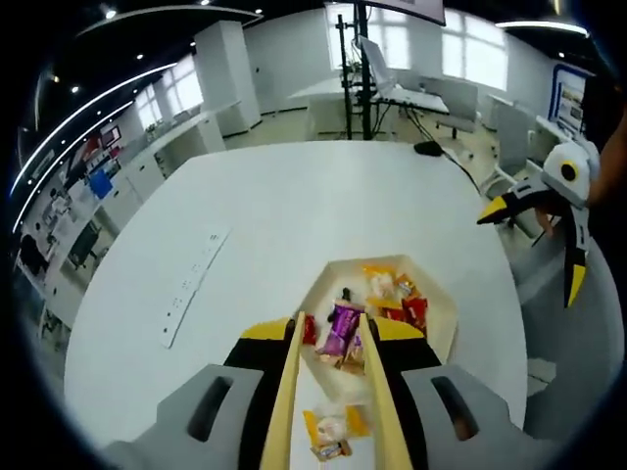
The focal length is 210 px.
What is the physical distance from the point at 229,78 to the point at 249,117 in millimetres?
965

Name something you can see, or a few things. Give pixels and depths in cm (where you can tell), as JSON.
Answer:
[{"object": "white strip", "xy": [194, 287], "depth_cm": 32.4}, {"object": "cream hexagonal tray", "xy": [442, 294], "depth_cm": 24.1}, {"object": "yellow-wrapped sweet", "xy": [333, 431]}, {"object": "white round table", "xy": [265, 215], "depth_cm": 44.1}, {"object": "purple-wrapped candy", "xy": [344, 328], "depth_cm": 23.0}]

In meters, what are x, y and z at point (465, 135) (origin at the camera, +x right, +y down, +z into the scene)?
(2.146, -1.517, 2.463)

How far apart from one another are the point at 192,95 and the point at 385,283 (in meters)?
5.59

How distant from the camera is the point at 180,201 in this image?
1.827 ft

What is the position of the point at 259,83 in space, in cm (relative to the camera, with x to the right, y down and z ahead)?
(-153.3, -326.6, 349.9)

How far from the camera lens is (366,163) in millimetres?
552

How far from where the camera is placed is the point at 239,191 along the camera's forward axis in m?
0.53

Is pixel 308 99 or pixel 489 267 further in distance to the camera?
pixel 308 99

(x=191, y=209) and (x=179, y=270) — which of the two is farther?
(x=191, y=209)

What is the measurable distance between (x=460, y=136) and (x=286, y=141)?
2.63 metres

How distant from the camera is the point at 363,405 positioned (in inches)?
7.12

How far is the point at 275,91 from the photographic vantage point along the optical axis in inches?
143.20

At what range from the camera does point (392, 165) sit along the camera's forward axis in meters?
0.53

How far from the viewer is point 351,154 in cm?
60.1

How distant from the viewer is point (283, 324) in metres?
0.09

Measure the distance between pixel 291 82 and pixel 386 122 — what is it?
256.9 centimetres

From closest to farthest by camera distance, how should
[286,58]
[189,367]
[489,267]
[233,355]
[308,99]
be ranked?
1. [233,355]
2. [189,367]
3. [489,267]
4. [308,99]
5. [286,58]
